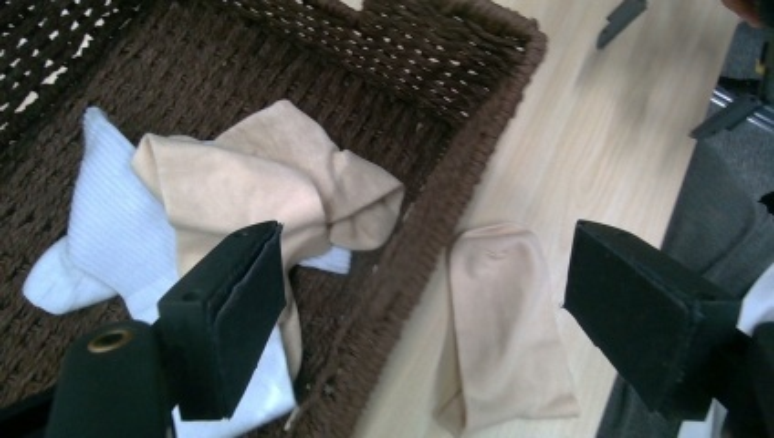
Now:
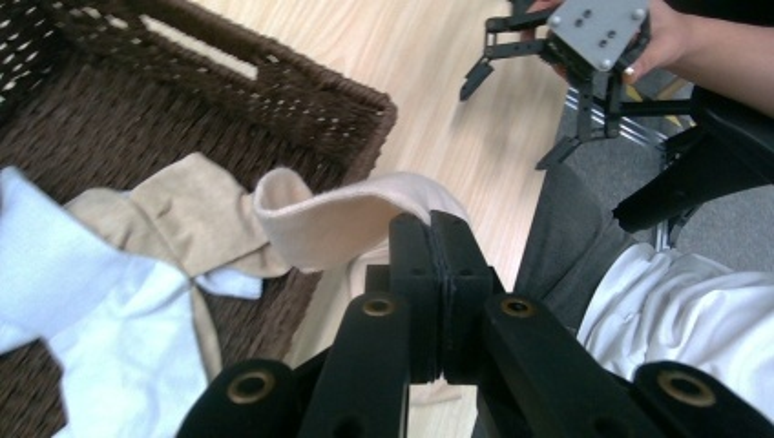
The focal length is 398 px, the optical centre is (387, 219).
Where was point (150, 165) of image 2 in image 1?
[235, 114]
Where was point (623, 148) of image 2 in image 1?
[745, 134]
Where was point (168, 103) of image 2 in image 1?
[256, 46]
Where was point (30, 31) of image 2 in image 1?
out of view
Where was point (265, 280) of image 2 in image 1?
[354, 252]
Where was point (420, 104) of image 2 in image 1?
hidden
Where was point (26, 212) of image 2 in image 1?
[106, 157]
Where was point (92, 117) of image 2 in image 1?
[177, 60]
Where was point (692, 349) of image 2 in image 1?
out of view
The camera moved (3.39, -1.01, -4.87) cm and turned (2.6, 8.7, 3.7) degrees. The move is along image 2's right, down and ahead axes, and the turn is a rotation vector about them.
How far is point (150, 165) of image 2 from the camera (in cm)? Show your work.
In image 1: (235, 114)
Lens distortion: small
Without the rotation = (235, 114) rotated by (-2.6, -8.7, -3.7) degrees = (157, 139)
Parallax in y = 139 - 165 = -26 px
Pixels from centre = 139 - 219 = -80 px
Depth = (focal length · move down - pixels from centre · move ahead) / parallax = (398 · (-1.01) - (-80) · (-4.87)) / (-26) = (-401.98 - 389.6) / (-26) = -791.58 / (-26) = 30.4 cm
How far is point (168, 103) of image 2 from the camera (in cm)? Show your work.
In image 1: (256, 46)
Lens distortion: small
Without the rotation = (256, 46) rotated by (-2.6, -8.7, -3.7) degrees = (177, 68)
Parallax in y = 68 - 103 = -35 px
Pixels from centre = 68 - 219 = -151 px
Depth = (focal length · move down - pixels from centre · move ahead) / parallax = (398 · (-1.01) - (-151) · (-4.87)) / (-35) = (-401.98 - 735.37) / (-35) = -1137.35 / (-35) = 32.5 cm
